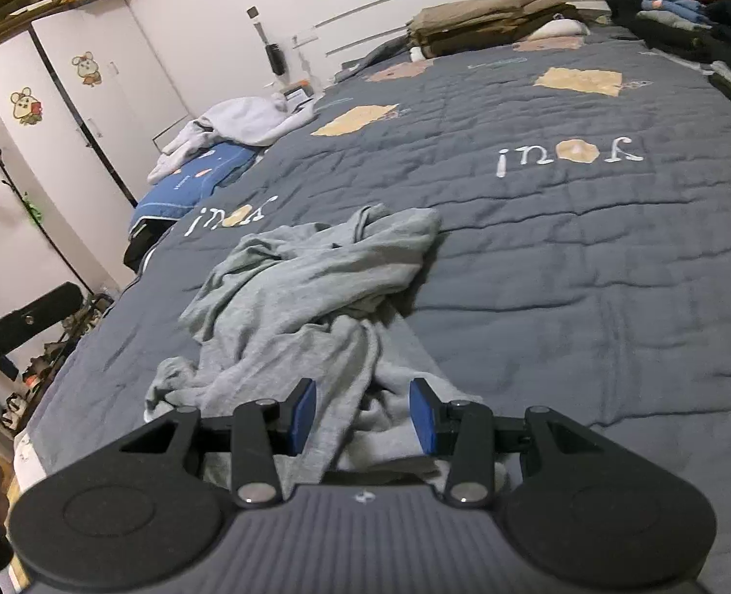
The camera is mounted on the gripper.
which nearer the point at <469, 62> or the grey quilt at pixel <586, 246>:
the grey quilt at pixel <586, 246>
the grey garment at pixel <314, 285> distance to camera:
265 millimeters
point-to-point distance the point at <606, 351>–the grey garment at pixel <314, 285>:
212 millimeters
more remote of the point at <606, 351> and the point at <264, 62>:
the point at <264, 62>
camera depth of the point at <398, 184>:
461 millimeters
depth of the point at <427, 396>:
107 millimeters
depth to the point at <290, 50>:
1618 millimeters
